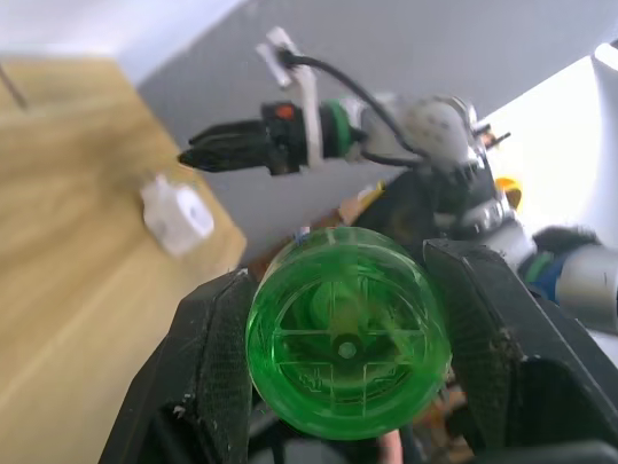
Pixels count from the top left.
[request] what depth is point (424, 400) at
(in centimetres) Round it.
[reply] About 9 centimeters.
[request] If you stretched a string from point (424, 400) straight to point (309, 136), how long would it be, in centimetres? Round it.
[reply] They're about 33 centimeters apart.
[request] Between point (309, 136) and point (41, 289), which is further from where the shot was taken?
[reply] Point (309, 136), I'd say.
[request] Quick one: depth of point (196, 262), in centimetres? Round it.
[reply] It's about 54 centimeters away.
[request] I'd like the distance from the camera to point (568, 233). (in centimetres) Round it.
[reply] Depth: 38 centimeters.
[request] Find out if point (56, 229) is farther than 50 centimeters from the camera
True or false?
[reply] False.
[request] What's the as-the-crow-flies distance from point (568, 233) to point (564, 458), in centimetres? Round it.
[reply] Just about 38 centimeters.
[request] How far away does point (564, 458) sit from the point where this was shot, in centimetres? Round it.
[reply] Roughly 5 centimeters.
